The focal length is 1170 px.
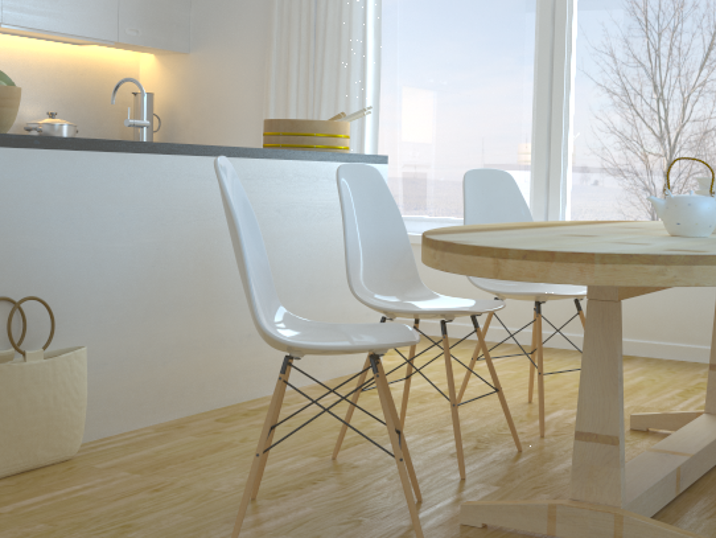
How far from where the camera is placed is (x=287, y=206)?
461 centimetres

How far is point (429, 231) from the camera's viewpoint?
2.93m

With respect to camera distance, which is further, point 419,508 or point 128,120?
point 128,120

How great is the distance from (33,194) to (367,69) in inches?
124

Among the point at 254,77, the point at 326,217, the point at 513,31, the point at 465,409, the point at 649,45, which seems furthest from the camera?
the point at 254,77

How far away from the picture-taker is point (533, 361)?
4036 mm

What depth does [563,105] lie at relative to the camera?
19.4 feet

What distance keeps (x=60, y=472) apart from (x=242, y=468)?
0.51 metres

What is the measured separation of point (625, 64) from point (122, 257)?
3.01 meters

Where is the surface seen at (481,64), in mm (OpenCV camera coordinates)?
(660, -1096, 6193)

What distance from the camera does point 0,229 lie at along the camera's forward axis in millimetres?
3431

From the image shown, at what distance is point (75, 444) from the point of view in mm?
3553

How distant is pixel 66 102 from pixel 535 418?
380 centimetres

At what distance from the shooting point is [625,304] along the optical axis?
5750 mm

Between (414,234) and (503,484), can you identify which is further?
(414,234)

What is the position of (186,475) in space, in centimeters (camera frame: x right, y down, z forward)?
(-48, 58, 339)

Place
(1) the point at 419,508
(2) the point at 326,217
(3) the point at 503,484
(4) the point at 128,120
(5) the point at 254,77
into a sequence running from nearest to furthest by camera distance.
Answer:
(1) the point at 419,508, (3) the point at 503,484, (4) the point at 128,120, (2) the point at 326,217, (5) the point at 254,77

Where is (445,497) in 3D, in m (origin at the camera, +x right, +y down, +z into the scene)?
(0.24, 0.62, 3.17)

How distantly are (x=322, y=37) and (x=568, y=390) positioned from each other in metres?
2.70

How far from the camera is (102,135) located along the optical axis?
7.09 meters

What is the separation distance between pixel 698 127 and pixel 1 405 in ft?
12.0

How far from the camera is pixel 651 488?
116 inches

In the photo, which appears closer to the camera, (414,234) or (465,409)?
(465,409)
